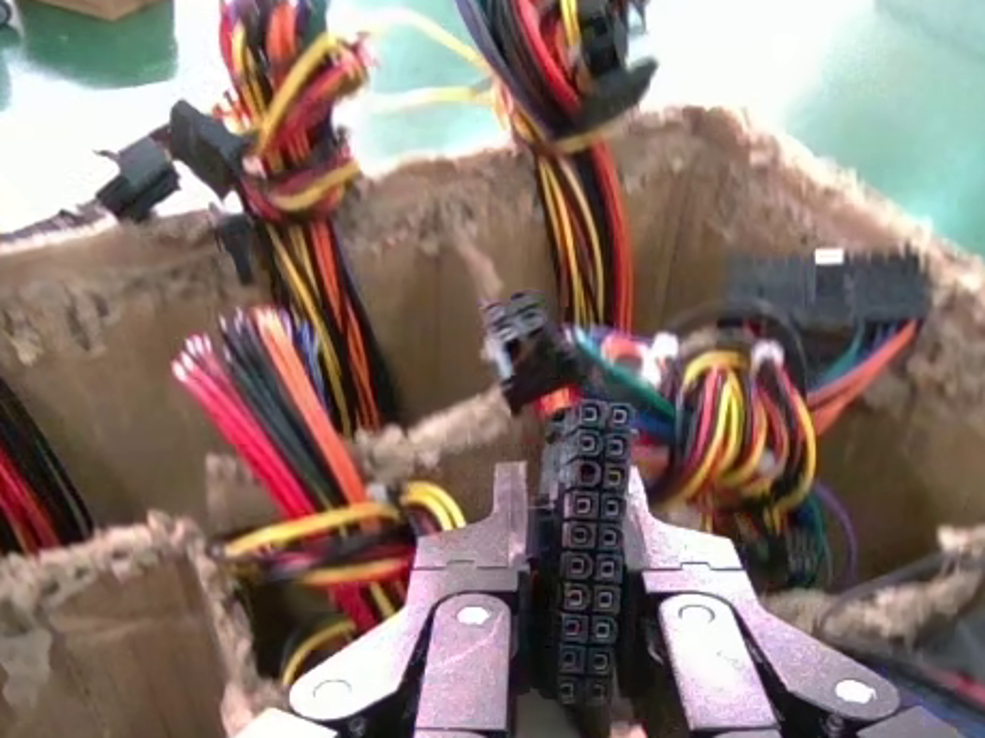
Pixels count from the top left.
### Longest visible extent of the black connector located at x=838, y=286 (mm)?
49 millimetres

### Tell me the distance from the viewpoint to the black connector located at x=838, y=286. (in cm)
23.3 centimetres

